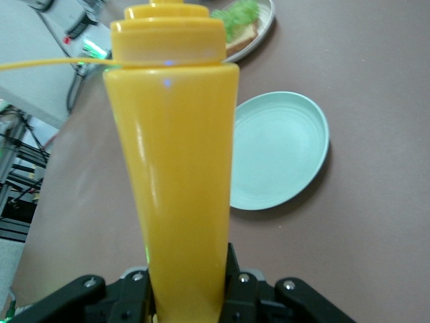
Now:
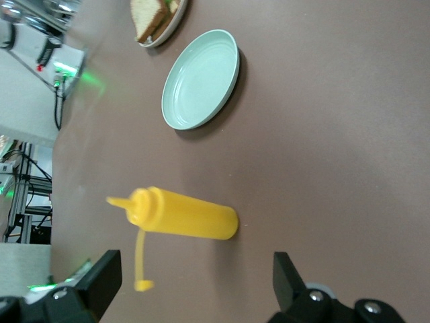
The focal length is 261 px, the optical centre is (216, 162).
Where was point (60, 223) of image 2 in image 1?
[41, 226]
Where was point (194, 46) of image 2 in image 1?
[265, 99]
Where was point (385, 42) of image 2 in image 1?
out of view
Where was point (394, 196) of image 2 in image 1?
out of view
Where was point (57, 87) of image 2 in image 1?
[80, 66]
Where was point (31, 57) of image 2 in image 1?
[62, 26]
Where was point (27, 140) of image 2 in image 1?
[30, 112]
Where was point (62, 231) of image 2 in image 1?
[41, 237]
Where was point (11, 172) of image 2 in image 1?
[2, 133]
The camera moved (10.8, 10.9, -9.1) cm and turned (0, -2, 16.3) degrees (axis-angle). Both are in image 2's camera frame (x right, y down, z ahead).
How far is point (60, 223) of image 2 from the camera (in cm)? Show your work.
In image 1: (41, 226)
Lens distortion: small
Corrected for the turn = (41, 226) rotated by (0, 2, -16.3) degrees = (78, 269)
Disparity in y = 269 - 223 = 46 px
Pixels from centre = 269 - 162 = 107 px
Depth = (focal length × move down - pixels from centre × move ahead) / disparity = (261 × 10.9 - 107 × (-9.1)) / 46 = (2844.9 - (-973.7)) / 46 = 3818.6 / 46 = 83.0 cm
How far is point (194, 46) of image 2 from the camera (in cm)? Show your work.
In image 1: (265, 99)
Lens distortion: small
Corrected for the turn = (265, 99) rotated by (0, 2, -16.3) degrees = (255, 86)
Disparity in x = 255 - 194 = 61 px
Pixels from centre = 255 - 216 = 39 px
Depth = (focal length × move right - pixels from centre × move ahead) / disparity = (261 × 10.8 - 39 × (-9.1)) / 61 = (2818.8 - (-354.9)) / 61 = 3173.7 / 61 = 52.0 cm
